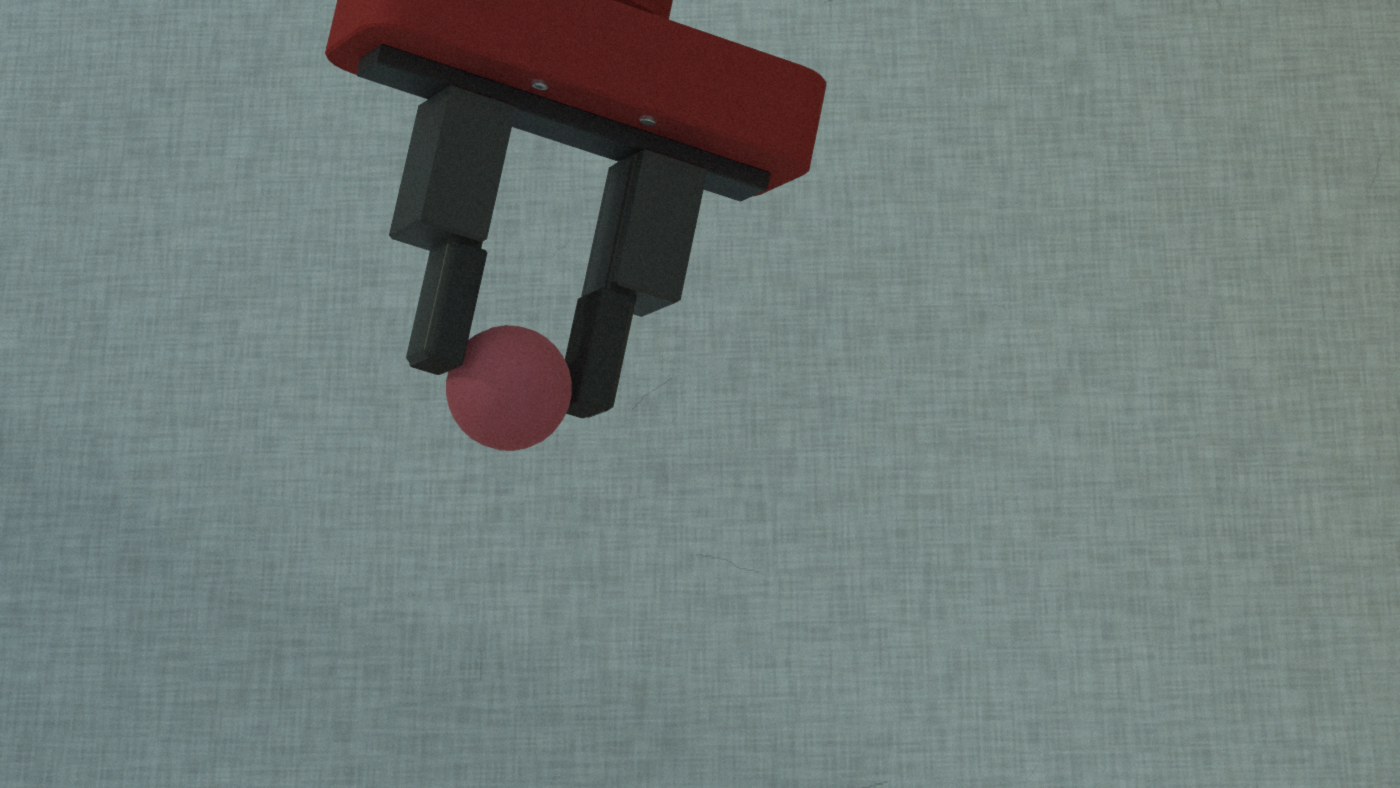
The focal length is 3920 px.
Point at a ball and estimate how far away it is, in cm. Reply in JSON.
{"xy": [509, 388], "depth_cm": 109.5}
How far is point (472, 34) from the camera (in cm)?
109.5
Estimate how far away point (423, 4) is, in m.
1.090
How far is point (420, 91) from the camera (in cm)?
111.9
